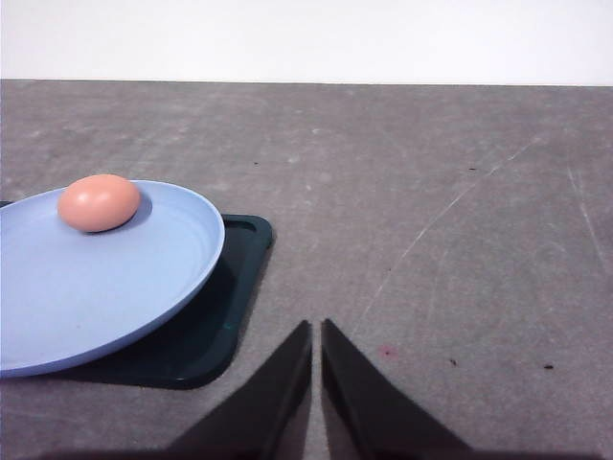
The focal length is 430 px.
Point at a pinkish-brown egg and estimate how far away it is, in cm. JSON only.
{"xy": [99, 203], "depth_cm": 32.6}
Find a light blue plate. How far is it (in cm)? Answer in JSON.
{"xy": [87, 298], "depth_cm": 28.8}
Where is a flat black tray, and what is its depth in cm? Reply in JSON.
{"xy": [215, 316], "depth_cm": 27.5}
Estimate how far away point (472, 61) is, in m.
0.657
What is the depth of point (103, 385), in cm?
24.1
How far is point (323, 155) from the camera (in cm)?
47.8
